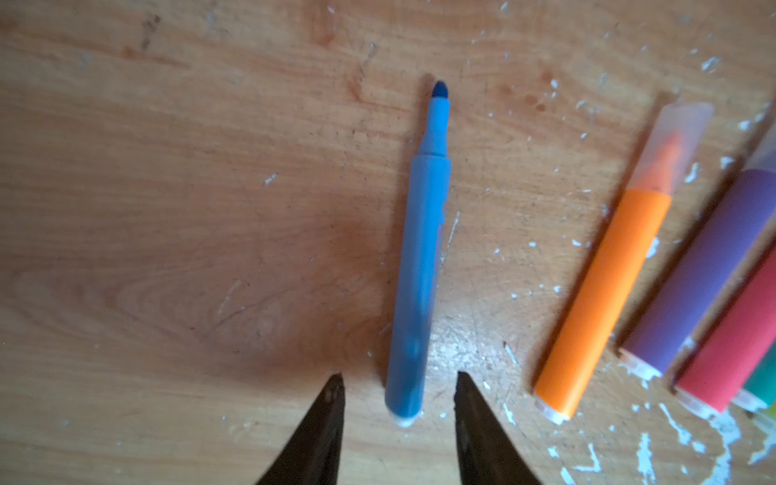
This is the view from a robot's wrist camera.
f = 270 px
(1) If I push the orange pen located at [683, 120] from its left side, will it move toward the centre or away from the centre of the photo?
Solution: Away from the centre
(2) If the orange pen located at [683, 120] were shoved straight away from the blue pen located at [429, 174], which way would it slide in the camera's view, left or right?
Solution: Right
